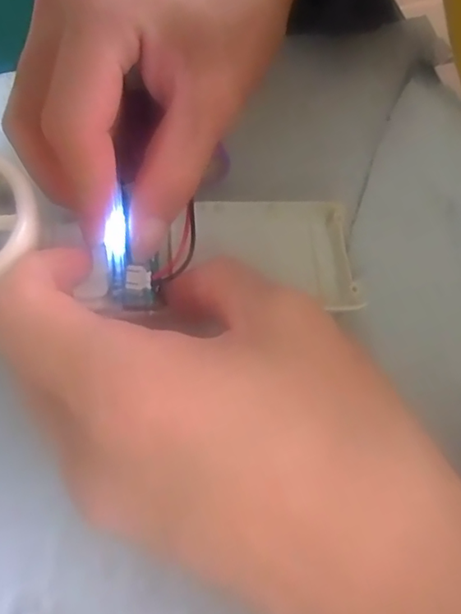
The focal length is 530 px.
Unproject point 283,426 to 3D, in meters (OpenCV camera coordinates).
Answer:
(0.011, 0.023, 0.122)

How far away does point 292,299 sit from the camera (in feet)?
0.481

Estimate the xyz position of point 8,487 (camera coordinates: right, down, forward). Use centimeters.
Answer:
(-6.9, 5.2, 18.1)

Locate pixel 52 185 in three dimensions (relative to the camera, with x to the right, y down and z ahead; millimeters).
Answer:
(-58, -41, 167)

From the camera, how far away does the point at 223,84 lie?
0.160 metres

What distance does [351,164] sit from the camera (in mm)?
225

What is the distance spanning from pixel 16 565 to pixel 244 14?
0.179 meters

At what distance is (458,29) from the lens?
0.218 m

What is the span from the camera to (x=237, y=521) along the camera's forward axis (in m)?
0.124

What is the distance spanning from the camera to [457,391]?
0.194 m

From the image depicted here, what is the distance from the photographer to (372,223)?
21.5 centimetres

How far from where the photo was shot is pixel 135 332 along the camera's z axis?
0.426ft

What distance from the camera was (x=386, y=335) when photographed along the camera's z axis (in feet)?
0.652
